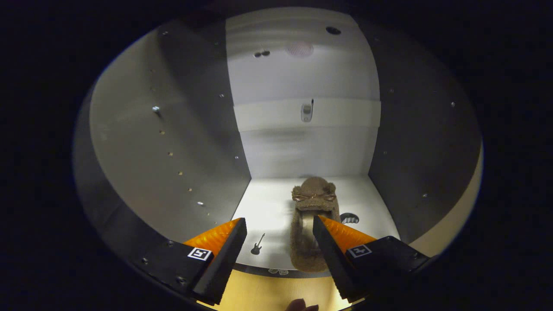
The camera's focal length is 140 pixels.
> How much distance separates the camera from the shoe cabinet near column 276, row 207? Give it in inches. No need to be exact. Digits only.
11
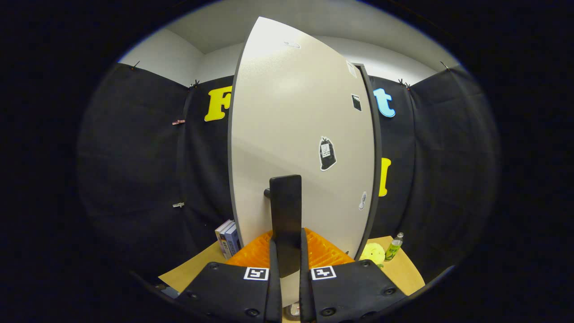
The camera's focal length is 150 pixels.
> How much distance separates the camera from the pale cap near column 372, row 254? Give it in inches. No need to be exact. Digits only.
22
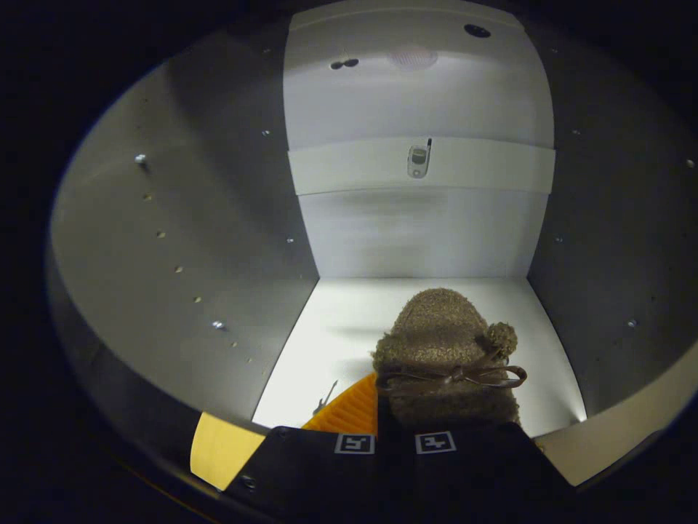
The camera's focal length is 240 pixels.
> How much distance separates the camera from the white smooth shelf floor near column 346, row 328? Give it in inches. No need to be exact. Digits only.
11
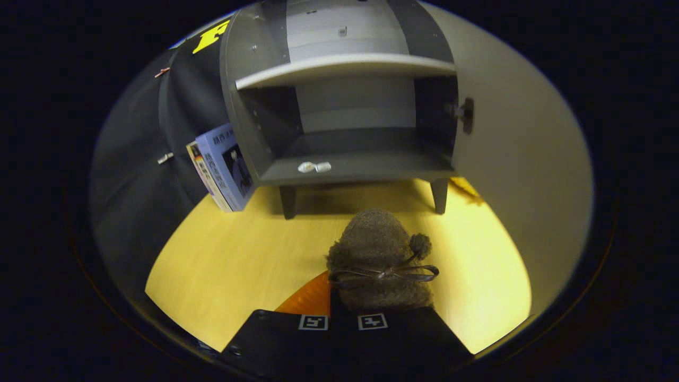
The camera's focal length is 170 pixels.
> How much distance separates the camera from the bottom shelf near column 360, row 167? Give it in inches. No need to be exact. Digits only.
11
